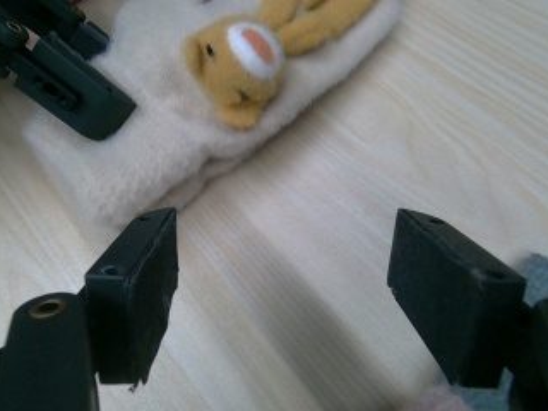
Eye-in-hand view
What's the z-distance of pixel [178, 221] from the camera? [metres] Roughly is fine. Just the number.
0.17
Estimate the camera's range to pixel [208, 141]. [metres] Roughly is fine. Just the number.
0.15
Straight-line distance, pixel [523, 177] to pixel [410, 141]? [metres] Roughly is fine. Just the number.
0.05
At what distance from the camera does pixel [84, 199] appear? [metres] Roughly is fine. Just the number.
0.15
